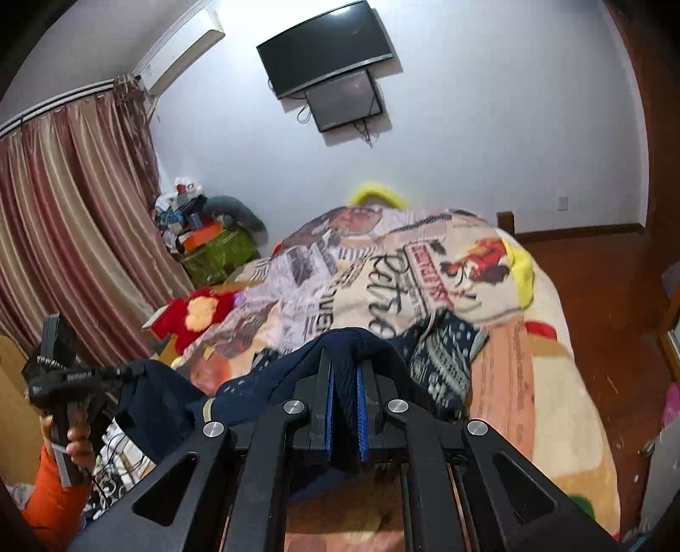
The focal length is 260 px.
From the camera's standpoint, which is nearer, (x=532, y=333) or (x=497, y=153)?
(x=532, y=333)

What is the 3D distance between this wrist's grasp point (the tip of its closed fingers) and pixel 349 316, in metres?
0.41

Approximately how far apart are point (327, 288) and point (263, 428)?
0.56 metres

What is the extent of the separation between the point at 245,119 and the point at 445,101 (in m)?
1.28

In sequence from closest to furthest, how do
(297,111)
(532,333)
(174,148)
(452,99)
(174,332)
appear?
1. (532,333)
2. (174,332)
3. (452,99)
4. (297,111)
5. (174,148)

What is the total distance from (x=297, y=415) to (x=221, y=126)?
2043 millimetres

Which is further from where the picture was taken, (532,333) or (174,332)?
(174,332)

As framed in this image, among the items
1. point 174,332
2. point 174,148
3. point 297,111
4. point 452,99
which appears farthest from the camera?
point 174,148

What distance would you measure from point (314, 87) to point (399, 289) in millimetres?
1346

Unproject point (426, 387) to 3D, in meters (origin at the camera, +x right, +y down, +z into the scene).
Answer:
(0.106, 0.128, 0.302)

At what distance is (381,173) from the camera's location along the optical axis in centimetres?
147.8

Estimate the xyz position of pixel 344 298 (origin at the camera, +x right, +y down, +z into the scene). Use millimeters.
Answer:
(5, 26, 551)

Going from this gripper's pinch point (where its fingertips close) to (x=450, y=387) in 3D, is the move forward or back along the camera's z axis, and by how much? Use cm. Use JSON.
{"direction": "forward", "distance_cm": 15.1}

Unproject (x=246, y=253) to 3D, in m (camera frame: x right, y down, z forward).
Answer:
(-0.733, -0.252, 1.892)

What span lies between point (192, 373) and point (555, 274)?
65.29 inches

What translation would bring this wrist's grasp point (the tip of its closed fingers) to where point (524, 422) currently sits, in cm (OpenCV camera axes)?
(20.8, 12.0, 8.6)

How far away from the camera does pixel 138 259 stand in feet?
4.98

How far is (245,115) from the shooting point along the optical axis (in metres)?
1.41

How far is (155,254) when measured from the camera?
161.5 cm

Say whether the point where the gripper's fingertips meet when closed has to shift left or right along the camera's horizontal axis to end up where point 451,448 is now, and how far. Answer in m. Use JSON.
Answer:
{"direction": "right", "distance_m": 0.031}

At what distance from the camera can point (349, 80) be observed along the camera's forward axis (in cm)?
110.0

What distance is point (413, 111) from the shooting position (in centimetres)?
118.9

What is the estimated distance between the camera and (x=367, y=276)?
0.58 metres

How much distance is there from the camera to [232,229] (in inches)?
70.47

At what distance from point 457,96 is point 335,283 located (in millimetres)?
1297

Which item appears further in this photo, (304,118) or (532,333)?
(304,118)

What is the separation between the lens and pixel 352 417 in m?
0.09
